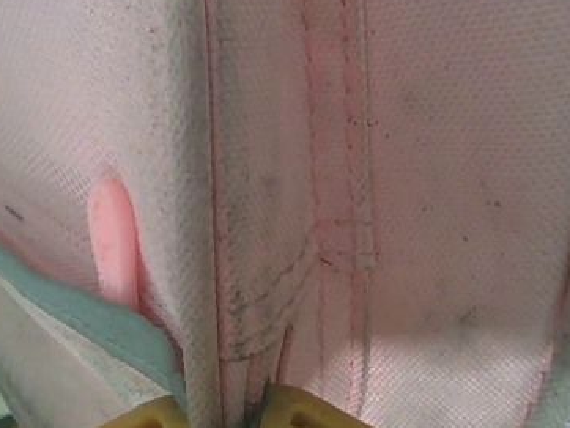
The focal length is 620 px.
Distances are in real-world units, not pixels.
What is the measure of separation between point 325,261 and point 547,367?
4.4 centimetres

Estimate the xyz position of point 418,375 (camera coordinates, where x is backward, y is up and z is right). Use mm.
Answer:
(-125, -32, 26)

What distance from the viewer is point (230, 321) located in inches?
3.28

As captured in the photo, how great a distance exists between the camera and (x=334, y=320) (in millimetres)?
119

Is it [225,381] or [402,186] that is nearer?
[225,381]

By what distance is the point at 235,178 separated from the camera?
83 millimetres

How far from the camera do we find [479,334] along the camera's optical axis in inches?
4.66

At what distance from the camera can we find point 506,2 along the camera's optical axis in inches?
3.50

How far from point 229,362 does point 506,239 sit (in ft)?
0.175

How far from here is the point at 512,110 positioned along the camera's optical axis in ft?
0.317

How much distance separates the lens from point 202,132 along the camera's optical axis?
7.8 cm

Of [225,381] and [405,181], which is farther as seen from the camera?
[405,181]

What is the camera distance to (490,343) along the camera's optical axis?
0.388ft

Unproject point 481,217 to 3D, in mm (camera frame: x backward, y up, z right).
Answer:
(-108, -1, 33)

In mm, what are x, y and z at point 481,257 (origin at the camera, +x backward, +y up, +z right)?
(-111, -7, 34)

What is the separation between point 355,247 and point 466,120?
0.030 metres

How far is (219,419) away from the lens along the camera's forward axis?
7.8 centimetres

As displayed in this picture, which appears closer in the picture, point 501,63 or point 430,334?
point 501,63
